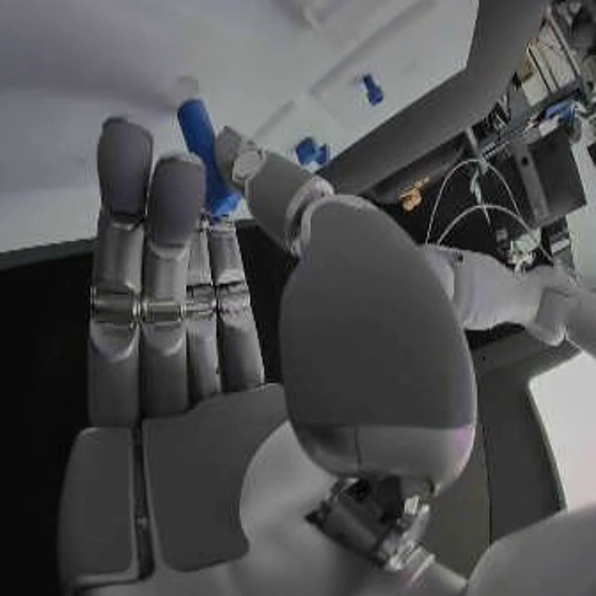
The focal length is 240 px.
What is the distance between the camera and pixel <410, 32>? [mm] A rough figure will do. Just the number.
121
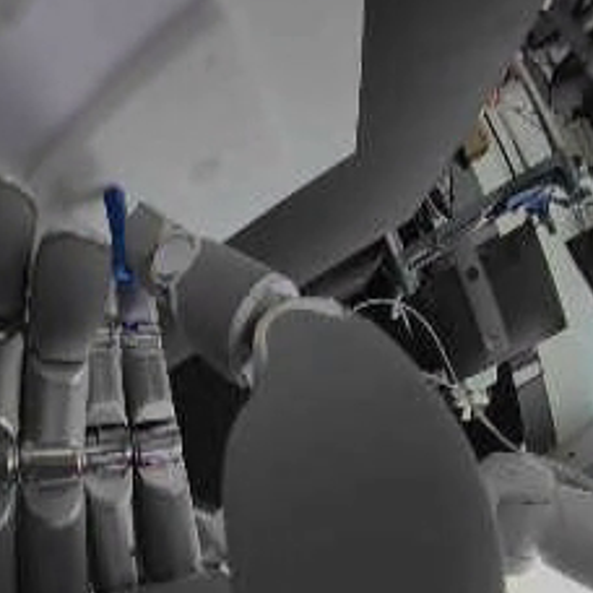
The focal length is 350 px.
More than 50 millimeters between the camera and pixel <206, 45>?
Yep.
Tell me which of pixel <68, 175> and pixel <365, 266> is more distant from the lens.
pixel <365, 266>
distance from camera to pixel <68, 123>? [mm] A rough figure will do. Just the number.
84
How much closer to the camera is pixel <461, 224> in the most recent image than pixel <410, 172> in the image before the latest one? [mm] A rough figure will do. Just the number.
185
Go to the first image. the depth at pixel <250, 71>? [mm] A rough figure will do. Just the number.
112
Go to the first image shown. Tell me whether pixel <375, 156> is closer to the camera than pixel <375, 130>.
Nope.
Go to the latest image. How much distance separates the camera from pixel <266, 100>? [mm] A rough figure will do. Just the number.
137
